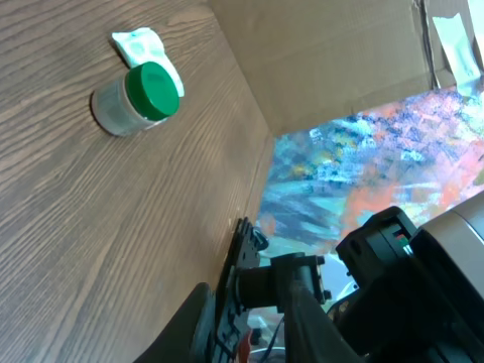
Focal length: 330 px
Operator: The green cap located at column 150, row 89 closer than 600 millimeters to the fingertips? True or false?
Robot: True.
